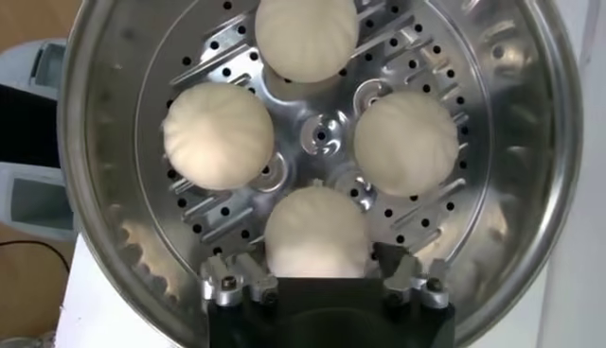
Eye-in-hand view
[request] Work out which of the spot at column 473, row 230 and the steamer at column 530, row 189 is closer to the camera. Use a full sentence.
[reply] Comparing the spot at column 473, row 230 and the steamer at column 530, row 189, the smaller distance from the camera belongs to the steamer at column 530, row 189.
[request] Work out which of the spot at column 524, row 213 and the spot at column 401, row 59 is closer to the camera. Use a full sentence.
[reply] Comparing the spot at column 524, row 213 and the spot at column 401, row 59, the smaller distance from the camera belongs to the spot at column 524, row 213.
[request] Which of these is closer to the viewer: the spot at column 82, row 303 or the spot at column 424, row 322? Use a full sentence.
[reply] Out of the spot at column 82, row 303 and the spot at column 424, row 322, closest to the camera is the spot at column 424, row 322.
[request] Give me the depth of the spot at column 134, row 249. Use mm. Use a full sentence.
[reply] The z-distance from the camera to the spot at column 134, row 249 is 192 mm.
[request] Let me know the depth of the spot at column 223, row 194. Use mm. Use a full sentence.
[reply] The image puts the spot at column 223, row 194 at a depth of 239 mm.
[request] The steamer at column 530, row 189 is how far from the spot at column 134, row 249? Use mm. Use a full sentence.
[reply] Measured point to point, the spot at column 134, row 249 and the steamer at column 530, row 189 are 254 mm apart.
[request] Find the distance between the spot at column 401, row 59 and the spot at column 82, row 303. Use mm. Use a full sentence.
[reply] Measured in 3D, the distance from the spot at column 401, row 59 to the spot at column 82, row 303 is 443 mm.
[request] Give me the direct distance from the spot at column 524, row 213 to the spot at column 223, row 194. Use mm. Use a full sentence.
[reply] As the crow flies, the spot at column 524, row 213 to the spot at column 223, row 194 is 206 mm.
